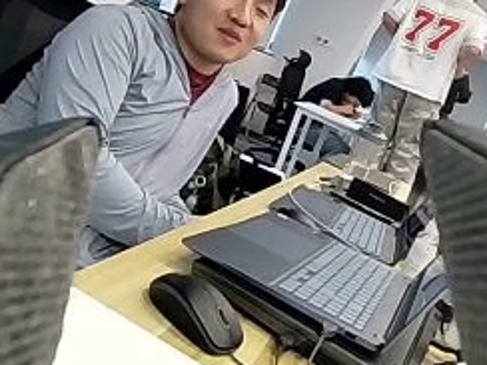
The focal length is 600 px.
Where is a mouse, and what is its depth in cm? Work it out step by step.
Pixel: (196, 308)
Edges: (164, 276), (236, 347)
Span in the image = √((236 − 164)² + (347 − 276)²) = 101 px
Physical span ≈ 10.1 cm
Distance from the camera = focal length × physical span / span in the image = 600 × 10.1 / 101 = 60.0 cm
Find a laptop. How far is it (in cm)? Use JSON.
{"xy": [316, 274], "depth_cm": 77.9}
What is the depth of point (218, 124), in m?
1.108
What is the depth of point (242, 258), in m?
0.733
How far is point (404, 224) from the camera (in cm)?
137.1
